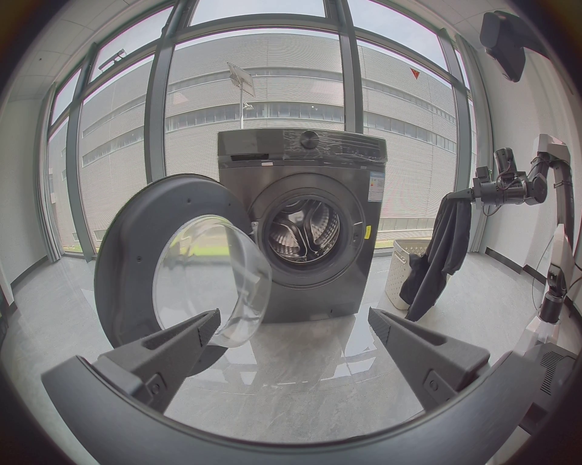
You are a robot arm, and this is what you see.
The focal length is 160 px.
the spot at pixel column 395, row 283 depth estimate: 78 centimeters
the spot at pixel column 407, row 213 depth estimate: 129 centimeters
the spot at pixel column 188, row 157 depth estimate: 99 centimeters
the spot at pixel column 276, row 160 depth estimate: 46 centimeters
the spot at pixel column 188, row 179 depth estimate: 25 centimeters
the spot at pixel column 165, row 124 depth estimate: 88 centimeters
